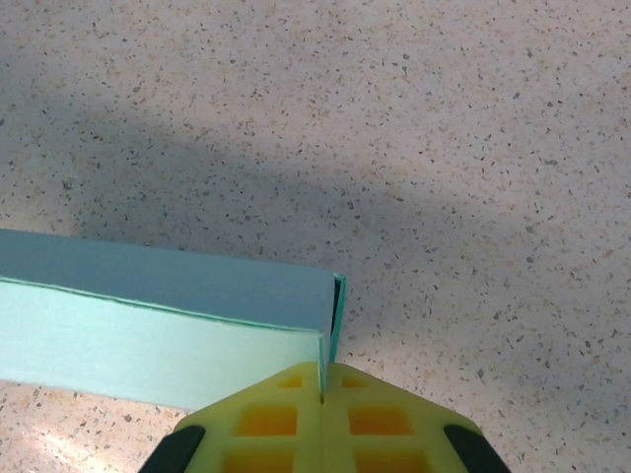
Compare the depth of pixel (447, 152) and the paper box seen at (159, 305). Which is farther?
pixel (447, 152)
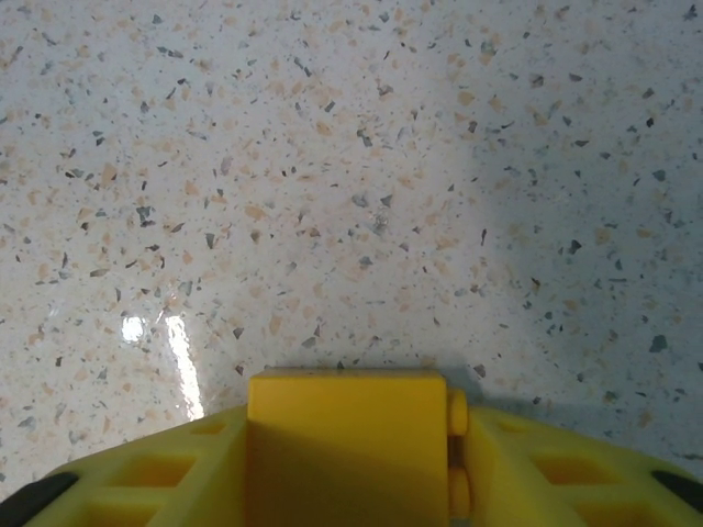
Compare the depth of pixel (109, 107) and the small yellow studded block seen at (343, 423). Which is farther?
pixel (109, 107)
